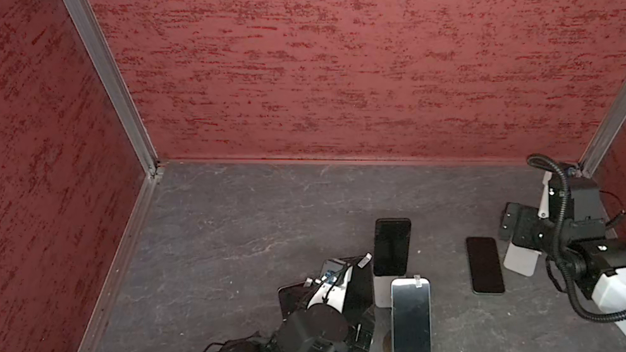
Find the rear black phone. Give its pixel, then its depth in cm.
(392, 244), 109.4 cm
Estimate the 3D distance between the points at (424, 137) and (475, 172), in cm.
16.9
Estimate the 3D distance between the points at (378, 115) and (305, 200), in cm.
28.0
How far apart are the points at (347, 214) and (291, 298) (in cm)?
45.6
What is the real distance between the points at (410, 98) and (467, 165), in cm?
27.0
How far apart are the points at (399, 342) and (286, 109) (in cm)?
61.8
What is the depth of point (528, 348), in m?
0.920
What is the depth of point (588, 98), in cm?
111.2
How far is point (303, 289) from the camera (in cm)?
70.7
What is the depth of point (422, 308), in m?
0.852
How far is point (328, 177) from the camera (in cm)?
120.8
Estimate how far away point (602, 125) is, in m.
1.162
